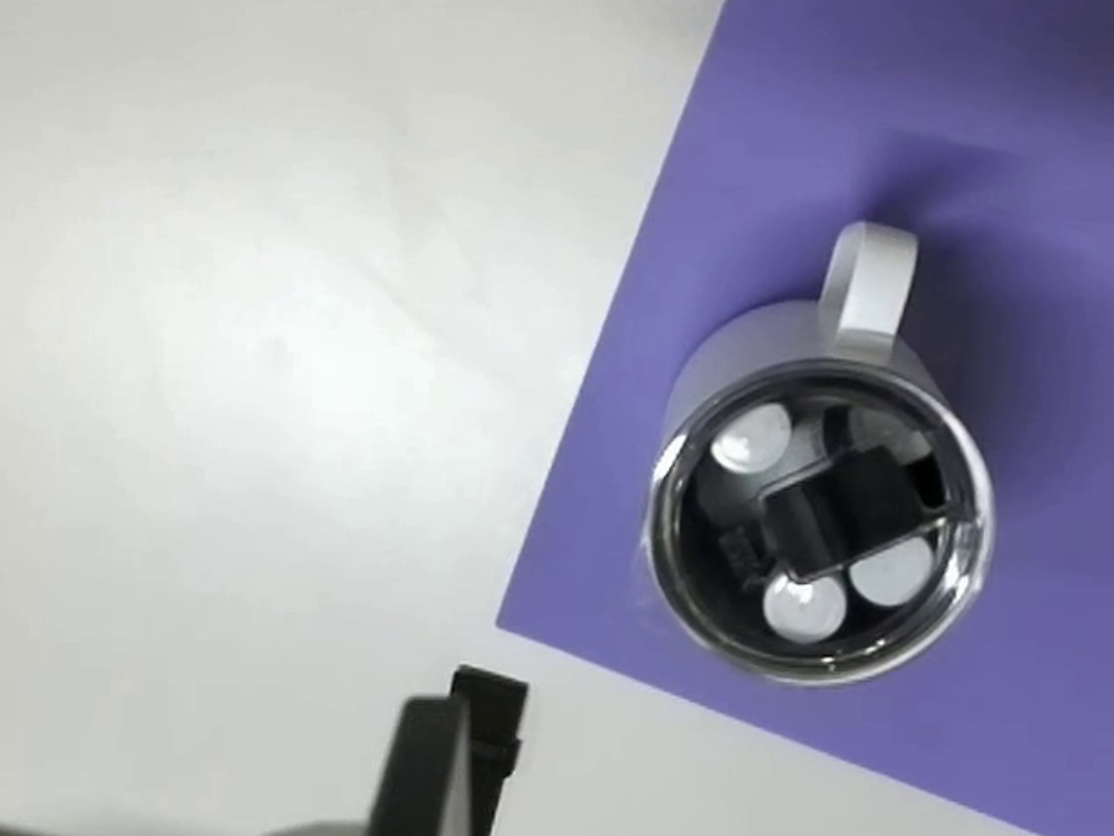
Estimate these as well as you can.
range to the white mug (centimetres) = 33
